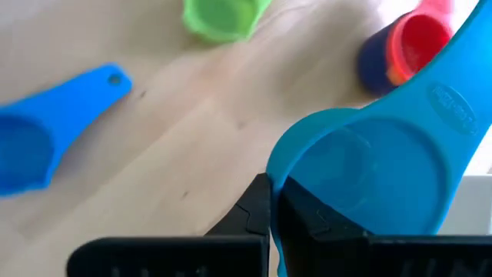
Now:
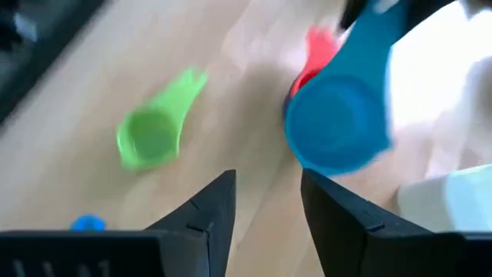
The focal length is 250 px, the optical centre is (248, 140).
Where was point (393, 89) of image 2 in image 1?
hidden
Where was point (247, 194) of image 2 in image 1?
[293, 119]
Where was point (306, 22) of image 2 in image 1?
out of view
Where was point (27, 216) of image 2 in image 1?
[42, 29]
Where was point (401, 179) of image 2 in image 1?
hidden
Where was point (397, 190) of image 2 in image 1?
hidden
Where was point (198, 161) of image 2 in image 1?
[257, 61]
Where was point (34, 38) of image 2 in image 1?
out of view
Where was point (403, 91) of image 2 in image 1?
hidden
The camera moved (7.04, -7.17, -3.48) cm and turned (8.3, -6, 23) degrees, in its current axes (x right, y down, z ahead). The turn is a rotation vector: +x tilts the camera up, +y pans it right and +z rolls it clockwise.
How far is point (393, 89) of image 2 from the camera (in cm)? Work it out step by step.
Match in image 1: hidden, so can't triangulate
Depth by eye ~ 36.0 cm
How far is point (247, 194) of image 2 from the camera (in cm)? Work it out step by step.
Match in image 1: (293, 119)
Lens distortion: small
Without the rotation = (293, 119) rotated by (-8.3, 6, -23) degrees = (315, 133)
Parallax in x = 315 - 247 = 68 px
Pixels from centre = 315 - 248 = 67 px
Depth = (focal length * move right - pixels from centre * move ahead) / parallax = (250 * 7.04 - 67 * (-3.48)) / 68 = (1760 - (-233.16)) / 68 = 1993.16 / 68 = 29.3 cm
